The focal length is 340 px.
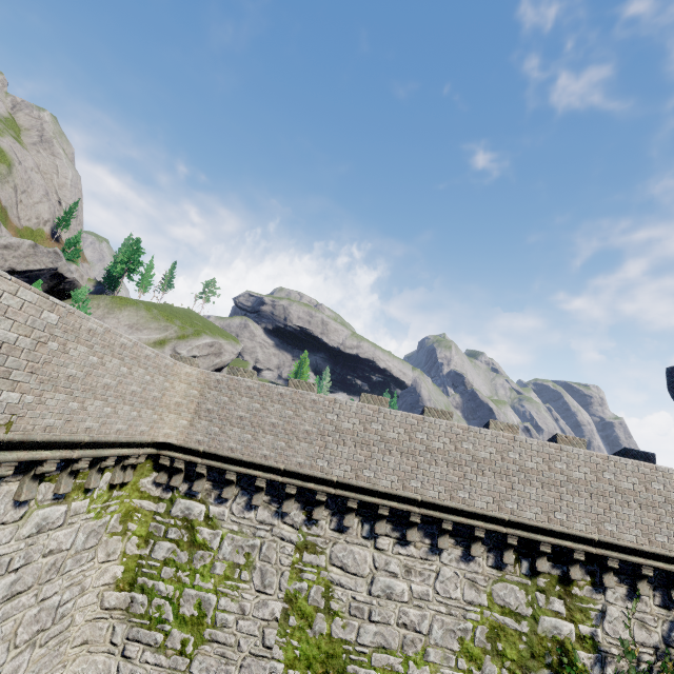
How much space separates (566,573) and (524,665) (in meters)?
2.80

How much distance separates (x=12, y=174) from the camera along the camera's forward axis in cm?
5950

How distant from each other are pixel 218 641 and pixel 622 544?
1235 centimetres

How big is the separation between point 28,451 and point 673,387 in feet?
91.6

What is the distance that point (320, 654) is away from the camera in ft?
32.1

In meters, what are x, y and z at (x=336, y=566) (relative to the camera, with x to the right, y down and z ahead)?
(-0.02, 7.09, 10.44)

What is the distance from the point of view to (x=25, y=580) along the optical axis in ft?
24.5

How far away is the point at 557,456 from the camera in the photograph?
10.9m

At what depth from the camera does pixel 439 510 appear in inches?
415

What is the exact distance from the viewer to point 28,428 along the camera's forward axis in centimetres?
627

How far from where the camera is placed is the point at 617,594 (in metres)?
10.2

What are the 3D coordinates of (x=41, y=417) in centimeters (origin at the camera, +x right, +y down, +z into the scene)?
(-569, 155, 649)

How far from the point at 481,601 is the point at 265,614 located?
649cm

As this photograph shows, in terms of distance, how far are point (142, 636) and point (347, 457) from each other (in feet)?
25.7

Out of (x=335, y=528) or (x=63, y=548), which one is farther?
(x=335, y=528)

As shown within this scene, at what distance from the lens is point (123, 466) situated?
9.88 meters

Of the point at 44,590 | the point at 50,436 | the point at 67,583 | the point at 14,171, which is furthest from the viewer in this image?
the point at 14,171

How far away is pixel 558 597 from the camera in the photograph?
10195 mm

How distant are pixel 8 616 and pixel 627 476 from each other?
16.7 metres

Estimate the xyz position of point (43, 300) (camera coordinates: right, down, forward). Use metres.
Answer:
(-5.28, -0.65, 6.06)

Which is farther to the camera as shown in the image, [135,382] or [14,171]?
[14,171]

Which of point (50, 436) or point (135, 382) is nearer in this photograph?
point (50, 436)

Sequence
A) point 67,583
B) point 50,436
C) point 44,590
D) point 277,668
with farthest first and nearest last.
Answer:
point 277,668 > point 67,583 > point 44,590 > point 50,436
